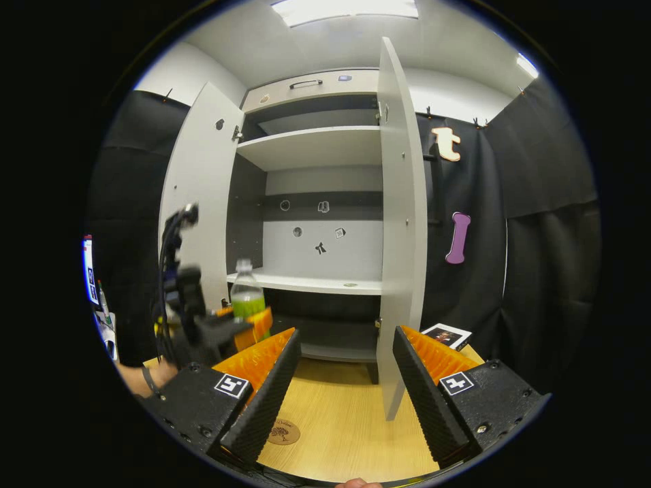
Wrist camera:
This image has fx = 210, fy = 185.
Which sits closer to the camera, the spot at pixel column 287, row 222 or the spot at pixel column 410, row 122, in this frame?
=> The spot at pixel column 410, row 122
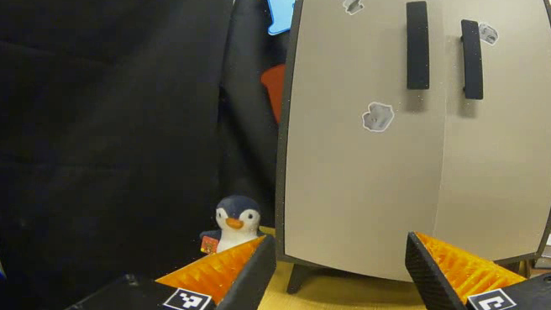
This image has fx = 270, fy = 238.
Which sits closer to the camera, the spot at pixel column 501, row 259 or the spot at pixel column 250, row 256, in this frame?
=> The spot at pixel column 250, row 256
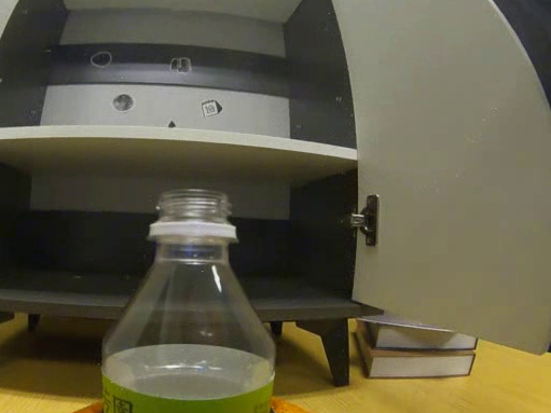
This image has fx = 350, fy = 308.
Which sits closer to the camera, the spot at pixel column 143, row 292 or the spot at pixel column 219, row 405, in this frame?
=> The spot at pixel column 219, row 405
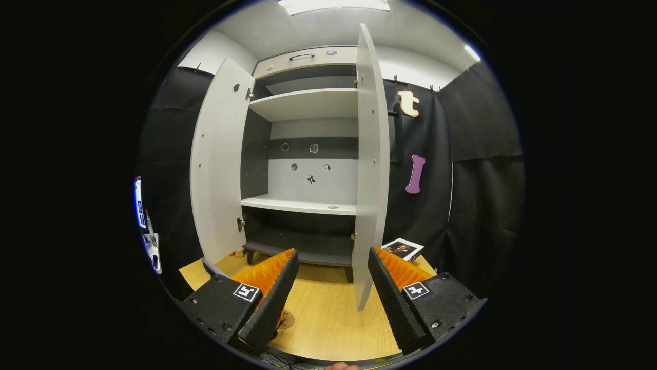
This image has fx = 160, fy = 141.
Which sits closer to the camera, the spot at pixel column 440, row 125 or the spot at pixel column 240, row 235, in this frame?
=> The spot at pixel column 240, row 235
